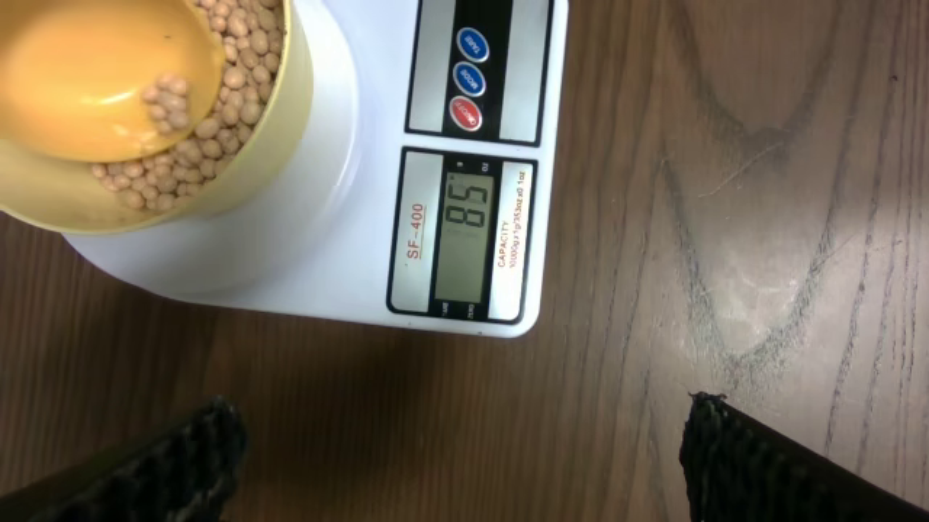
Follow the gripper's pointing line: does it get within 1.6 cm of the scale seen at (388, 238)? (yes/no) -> no
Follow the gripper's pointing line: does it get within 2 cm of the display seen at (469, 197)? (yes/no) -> yes
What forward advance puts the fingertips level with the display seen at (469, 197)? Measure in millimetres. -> 117 mm
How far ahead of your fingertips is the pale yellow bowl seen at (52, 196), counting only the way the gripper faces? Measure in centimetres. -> 8.3 cm
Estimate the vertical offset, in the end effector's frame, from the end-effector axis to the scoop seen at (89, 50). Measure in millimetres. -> up 67 mm
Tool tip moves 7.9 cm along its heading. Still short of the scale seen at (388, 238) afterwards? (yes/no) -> yes
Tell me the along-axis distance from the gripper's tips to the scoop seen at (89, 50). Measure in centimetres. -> 11.1 cm
